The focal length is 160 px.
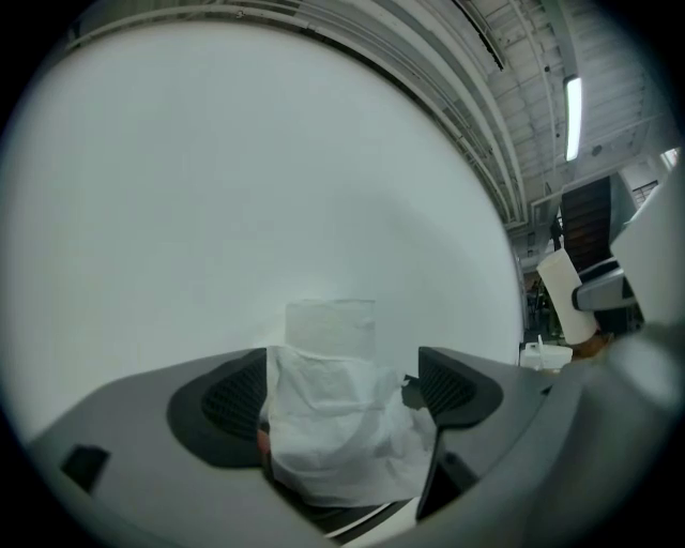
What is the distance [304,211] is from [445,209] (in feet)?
1.118

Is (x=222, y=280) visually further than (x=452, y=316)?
No

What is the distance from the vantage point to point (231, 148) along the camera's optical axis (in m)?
0.108

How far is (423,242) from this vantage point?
0.229 m

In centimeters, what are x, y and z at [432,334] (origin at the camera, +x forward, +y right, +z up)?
(20.2, 12.7, -8.9)

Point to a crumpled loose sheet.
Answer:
(340, 434)

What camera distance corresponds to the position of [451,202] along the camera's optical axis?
35.8cm

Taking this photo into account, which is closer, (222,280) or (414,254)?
(222,280)

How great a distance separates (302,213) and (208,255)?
3.21 inches

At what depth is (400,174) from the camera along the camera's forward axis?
0.243m

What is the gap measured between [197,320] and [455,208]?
1.743 feet

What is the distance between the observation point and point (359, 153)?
197mm

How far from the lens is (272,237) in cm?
11.7

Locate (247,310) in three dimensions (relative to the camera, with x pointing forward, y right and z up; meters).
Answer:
(0.099, -0.065, -0.027)

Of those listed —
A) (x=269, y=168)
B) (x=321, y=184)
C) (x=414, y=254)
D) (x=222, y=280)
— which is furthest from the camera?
(x=414, y=254)

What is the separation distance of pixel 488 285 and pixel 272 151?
0.646 m

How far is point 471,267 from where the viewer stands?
0.344 m

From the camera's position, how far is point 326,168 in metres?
0.160
